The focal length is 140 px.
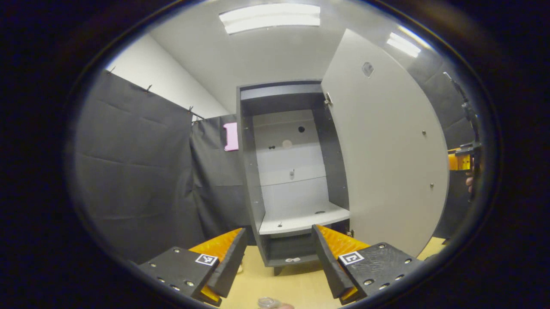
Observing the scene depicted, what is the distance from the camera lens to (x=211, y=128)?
1.246 metres

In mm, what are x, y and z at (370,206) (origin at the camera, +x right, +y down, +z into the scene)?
(288, 170, 318)

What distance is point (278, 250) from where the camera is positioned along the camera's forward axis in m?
0.518

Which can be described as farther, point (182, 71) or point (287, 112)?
point (182, 71)

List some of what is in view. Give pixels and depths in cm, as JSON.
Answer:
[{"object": "cabinet", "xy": [296, 172], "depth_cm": 72.8}]

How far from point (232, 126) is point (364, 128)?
1168mm

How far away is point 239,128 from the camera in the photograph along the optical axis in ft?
1.519

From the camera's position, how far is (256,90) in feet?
1.707

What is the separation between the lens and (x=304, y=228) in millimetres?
423

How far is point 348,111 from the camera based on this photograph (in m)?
0.380

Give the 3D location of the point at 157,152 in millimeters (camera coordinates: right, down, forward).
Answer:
(-886, -41, 760)

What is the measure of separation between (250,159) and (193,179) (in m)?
0.789

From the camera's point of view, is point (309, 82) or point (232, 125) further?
point (232, 125)

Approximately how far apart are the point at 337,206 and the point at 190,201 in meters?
1.069

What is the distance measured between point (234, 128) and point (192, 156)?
1.632 ft

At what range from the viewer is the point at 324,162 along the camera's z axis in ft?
2.314

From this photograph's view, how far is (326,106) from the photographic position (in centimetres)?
52.8

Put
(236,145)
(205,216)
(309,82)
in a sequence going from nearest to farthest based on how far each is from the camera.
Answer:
(309,82) → (205,216) → (236,145)
